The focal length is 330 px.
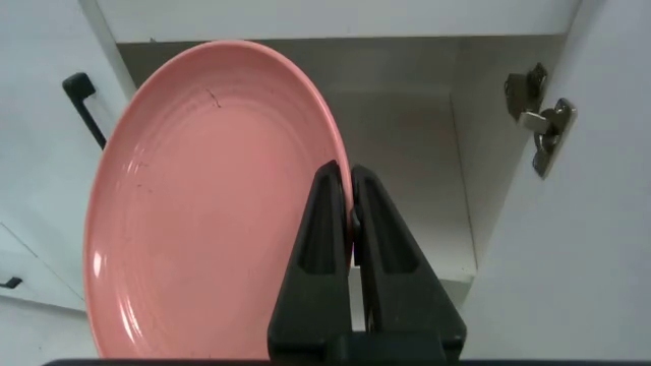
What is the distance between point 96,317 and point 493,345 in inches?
14.52

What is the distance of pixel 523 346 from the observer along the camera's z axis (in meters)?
0.28

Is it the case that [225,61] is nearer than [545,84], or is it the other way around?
[225,61]

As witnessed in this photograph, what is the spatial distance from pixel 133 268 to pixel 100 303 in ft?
0.07

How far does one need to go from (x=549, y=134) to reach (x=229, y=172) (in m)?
0.23

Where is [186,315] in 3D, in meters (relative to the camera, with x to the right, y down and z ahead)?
(-0.063, 0.062, 0.152)

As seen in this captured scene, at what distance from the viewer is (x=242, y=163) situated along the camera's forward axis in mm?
153

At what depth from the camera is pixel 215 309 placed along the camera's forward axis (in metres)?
0.15

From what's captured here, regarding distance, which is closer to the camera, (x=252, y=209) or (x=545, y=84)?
(x=252, y=209)

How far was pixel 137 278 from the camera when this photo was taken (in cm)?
16.2

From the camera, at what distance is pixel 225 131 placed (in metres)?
0.16

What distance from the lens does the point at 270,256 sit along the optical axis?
0.14 meters

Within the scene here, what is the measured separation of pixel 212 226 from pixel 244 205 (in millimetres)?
21

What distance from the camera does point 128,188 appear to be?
0.17 meters

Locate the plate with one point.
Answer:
[214, 203]

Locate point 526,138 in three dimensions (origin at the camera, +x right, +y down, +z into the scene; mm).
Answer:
(173, -37, 281)

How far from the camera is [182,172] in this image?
166 millimetres

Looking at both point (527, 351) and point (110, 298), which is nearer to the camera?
point (110, 298)
